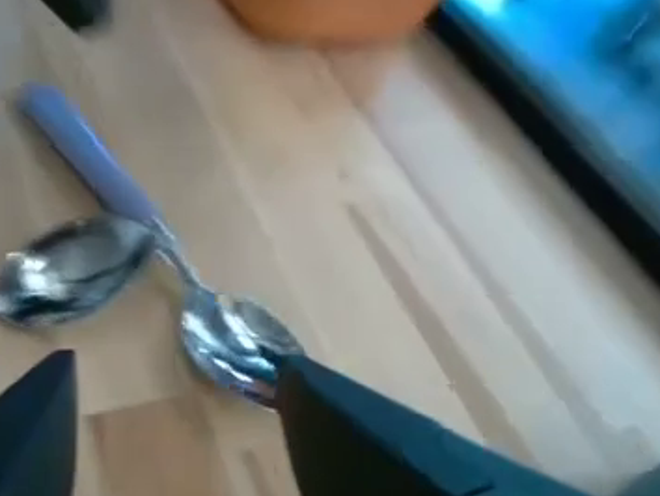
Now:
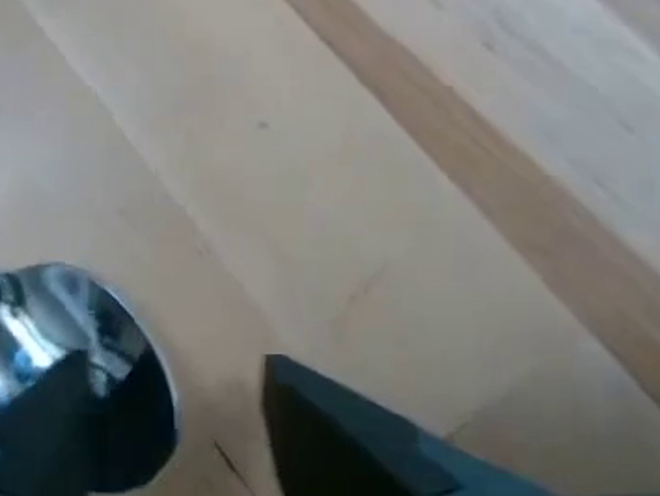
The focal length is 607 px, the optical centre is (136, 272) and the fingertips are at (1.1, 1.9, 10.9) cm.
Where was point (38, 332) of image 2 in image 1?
[248, 328]
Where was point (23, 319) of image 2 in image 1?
[237, 319]
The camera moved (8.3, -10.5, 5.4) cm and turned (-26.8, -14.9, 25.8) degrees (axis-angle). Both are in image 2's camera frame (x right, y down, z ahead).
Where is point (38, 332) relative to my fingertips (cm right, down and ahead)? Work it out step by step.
Same point in image 1: (248, 328)
Lens distortion: small
With the camera's turn undone = (248, 328) rotated by (26.8, 14.9, -25.8) degrees = (385, -76)
Disparity in y = -76 - 332 = -408 px
Pixels from centre = -76 - 272 = -348 px
Depth = (focal length * move down - pixels from centre * move ahead) / disparity = (607 * (-10.5) - (-348) * 5.4) / (-408) = (-6373.5 - (-1879.2)) / (-408) = -4494.3 / (-408) = 11.0 cm
Right of the camera = (x - centre x) * depth / focal length = (38 - 136) * 11.0 / 607 = -1.8 cm
Down from the camera = (y - centre y) * depth / focal length = (332 - 272) * 11.0 / 607 = 1.1 cm
From the fingertips = (right, down, depth) - fingertips = (-1.8, 1.1, 11.0) - (1.1, 1.9, 10.9) = (-2.9, -0.8, 0.1) cm
Between the fingers? maybe
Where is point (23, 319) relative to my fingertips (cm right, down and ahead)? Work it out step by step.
Same point in image 1: (237, 319)
Lens distortion: small
With the camera's turn undone = (237, 319) rotated by (26.8, 14.9, -25.8) degrees = (368, -80)
Disparity in y = -80 - 319 = -399 px
Pixels from centre = -80 - 272 = -352 px
Depth = (focal length * move down - pixels from centre * move ahead) / disparity = (607 * (-10.5) - (-352) * 5.4) / (-399) = (-6373.5 - (-1900.8)) / (-399) = -4472.7 / (-399) = 11.2 cm
Right of the camera = (x - centre x) * depth / focal length = (23 - 136) * 11.2 / 607 = -2.1 cm
Down from the camera = (y - centre y) * depth / focal length = (319 - 272) * 11.2 / 607 = 0.9 cm
From the fingertips = (right, down, depth) - fingertips = (-2.1, 0.9, 11.2) - (1.1, 1.9, 10.9) = (-3.2, -1.0, 0.3) cm
Between the fingers? maybe
